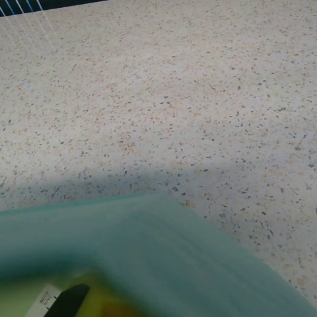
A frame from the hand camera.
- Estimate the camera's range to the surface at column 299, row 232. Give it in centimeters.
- Around 16.3 cm.
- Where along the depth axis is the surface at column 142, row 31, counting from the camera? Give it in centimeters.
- About 34.6 cm.
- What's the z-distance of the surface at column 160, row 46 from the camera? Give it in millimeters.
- I'd estimate 318 mm.
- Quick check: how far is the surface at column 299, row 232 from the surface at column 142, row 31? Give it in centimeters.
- About 30.5 cm, straight-line.
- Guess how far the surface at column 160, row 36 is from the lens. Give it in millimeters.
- The depth is 333 mm.
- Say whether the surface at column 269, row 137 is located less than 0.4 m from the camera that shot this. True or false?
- true
